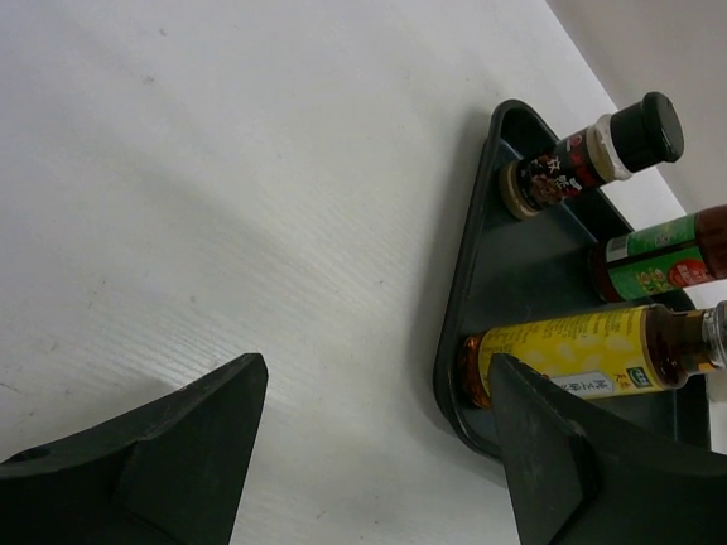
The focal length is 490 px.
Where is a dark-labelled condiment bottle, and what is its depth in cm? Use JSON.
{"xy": [640, 138], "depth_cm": 26.7}
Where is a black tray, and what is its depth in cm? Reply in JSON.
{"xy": [521, 271], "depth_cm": 33.4}
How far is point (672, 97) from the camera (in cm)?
52.9
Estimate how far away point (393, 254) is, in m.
0.258
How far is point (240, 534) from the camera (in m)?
0.178
